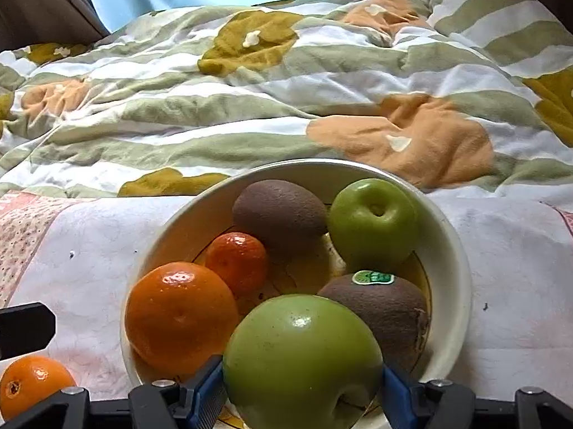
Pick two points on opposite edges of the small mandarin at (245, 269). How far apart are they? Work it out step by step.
True size ~ 4.0 cm
Endpoints: (216, 237), (262, 288)
Size in the image = sqrt((262 - 216)**2 + (288 - 237)**2) = 69 px
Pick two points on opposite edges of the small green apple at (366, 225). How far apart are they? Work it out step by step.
True size ~ 5.4 cm
Endpoints: (327, 225), (423, 225)
Size in the image = 423 - 327 = 96 px
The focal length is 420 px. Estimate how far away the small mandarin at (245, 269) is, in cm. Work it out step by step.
Depth = focal length * true size / size in the image = 420 * 4.0 / 69 = 24.3 cm
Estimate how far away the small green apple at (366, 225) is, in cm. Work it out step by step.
Depth = focal length * true size / size in the image = 420 * 5.4 / 96 = 23.6 cm
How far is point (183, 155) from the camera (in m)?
0.69
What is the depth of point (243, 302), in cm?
25.7
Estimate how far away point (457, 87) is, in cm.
62.0
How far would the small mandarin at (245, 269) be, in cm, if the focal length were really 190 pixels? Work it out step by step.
Depth = focal length * true size / size in the image = 190 * 4.0 / 69 = 11.0 cm
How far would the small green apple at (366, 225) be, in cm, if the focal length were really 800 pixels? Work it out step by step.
Depth = focal length * true size / size in the image = 800 * 5.4 / 96 = 45.0 cm
